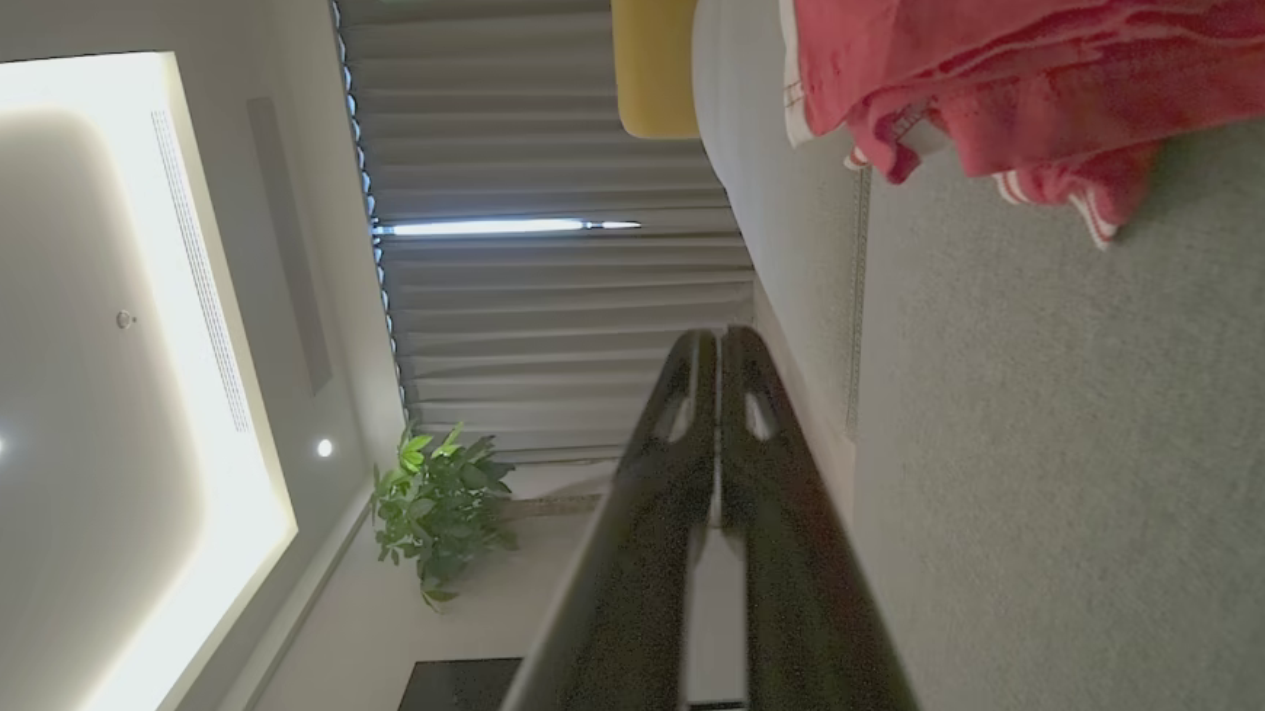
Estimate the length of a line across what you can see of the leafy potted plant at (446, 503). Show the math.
Actual size ~ 68.5 cm
Edge pixels: (379, 558), (498, 462)
Apparent size = sqrt((498 - 379)**2 + (558 - 462)**2) = 153 px
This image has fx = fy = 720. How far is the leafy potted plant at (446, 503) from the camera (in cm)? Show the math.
Depth = focal length * actual size / apparent size = 720 * 68.5 / 153 = 322.4 cm
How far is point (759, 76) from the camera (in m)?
0.904
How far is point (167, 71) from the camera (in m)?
2.454
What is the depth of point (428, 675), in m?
2.796
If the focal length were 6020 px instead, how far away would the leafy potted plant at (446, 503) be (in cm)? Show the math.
Depth = focal length * actual size / apparent size = 6020 * 68.5 / 153 = 2695.2 cm
